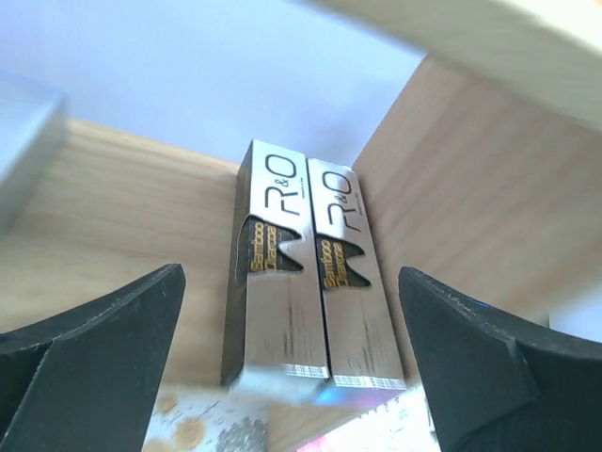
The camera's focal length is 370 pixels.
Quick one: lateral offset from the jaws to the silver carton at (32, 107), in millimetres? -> 168 mm left
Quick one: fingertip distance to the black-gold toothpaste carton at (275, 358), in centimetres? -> About 6 cm
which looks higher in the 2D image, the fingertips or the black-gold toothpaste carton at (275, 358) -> The fingertips
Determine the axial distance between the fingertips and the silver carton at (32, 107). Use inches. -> About 5 in
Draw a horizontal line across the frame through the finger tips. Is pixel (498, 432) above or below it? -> Below
